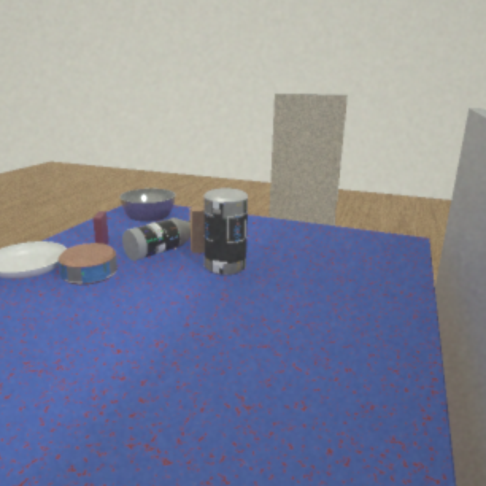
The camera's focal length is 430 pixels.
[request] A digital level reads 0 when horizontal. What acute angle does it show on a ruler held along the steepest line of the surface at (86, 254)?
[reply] approx. 1 deg
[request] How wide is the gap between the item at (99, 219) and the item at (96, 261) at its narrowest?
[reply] approx. 0.053 m
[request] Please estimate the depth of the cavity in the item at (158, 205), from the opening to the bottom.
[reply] approx. 0.041 m
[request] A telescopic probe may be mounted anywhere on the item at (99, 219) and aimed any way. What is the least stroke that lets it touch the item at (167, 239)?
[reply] approx. 0.047 m
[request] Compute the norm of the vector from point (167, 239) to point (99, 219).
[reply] approx. 0.124 m
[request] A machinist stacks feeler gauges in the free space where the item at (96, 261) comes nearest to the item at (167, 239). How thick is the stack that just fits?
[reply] approx. 0.033 m
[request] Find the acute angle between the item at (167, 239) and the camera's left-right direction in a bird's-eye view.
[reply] approx. 45 deg
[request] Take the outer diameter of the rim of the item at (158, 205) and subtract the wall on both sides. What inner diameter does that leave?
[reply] approx. 0.116 m
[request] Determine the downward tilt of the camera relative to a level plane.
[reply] approx. 21 deg
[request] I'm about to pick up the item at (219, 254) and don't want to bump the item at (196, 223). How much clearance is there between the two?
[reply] approx. 0.035 m
